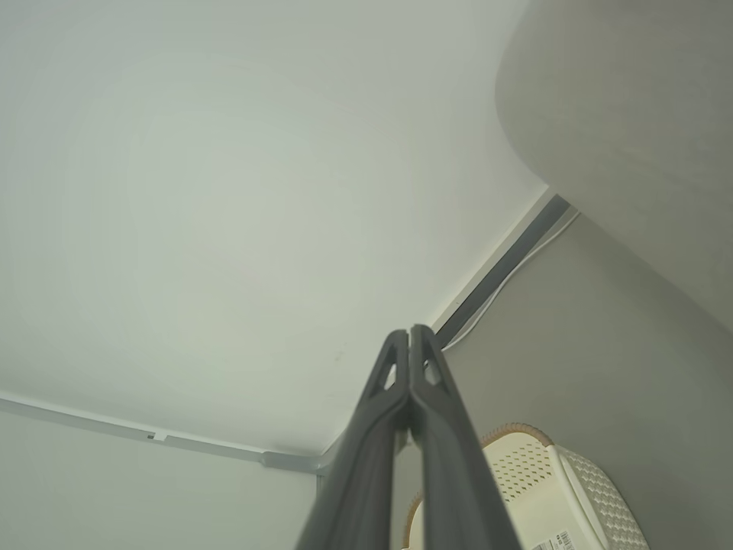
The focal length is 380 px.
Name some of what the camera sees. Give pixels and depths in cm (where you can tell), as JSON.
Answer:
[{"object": "seat", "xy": [721, 137], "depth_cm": 16.1}, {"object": "basket", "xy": [560, 489]}]

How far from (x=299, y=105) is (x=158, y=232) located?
32.2cm

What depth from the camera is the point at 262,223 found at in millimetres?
685

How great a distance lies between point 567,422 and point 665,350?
0.571 feet

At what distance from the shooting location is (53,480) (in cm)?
74.3

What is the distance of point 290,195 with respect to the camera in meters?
0.663

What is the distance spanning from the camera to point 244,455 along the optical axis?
3.240 ft

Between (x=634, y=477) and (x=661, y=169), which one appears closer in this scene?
(x=661, y=169)

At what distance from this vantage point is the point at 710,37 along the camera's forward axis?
174mm

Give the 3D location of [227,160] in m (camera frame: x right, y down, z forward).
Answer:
(-0.216, -0.178, 0.621)

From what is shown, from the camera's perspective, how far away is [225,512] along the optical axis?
0.853m

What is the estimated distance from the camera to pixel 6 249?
0.658 m

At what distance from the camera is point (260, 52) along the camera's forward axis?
54.9 cm

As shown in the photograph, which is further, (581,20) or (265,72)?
(265,72)

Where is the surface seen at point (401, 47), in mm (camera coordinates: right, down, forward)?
(50, -328, 560)

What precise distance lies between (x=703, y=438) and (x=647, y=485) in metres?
0.087

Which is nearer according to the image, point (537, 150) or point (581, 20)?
point (581, 20)

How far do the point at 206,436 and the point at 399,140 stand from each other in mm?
863
